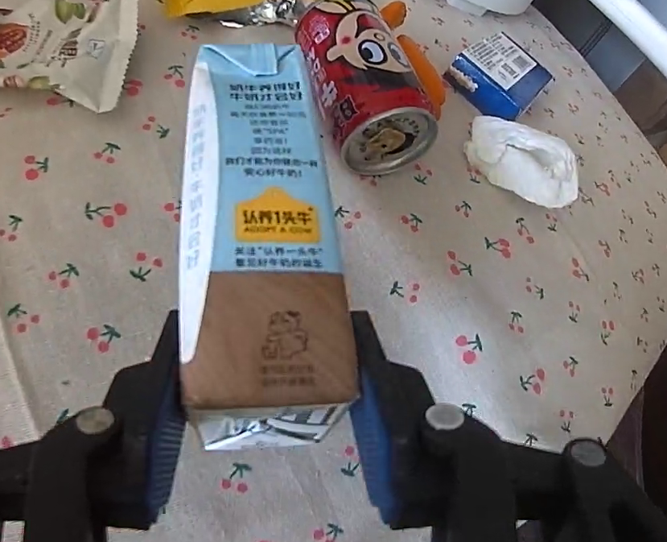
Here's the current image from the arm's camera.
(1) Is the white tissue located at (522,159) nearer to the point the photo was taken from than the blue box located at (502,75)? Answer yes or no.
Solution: yes
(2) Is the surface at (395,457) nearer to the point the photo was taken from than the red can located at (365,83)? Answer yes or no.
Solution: yes
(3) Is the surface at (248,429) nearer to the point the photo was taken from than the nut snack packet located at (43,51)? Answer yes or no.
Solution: yes
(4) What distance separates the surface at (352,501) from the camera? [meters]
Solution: 0.187 meters
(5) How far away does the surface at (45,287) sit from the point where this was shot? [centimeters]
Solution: 17.1 centimeters
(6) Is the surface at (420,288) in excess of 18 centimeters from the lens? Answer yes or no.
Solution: yes
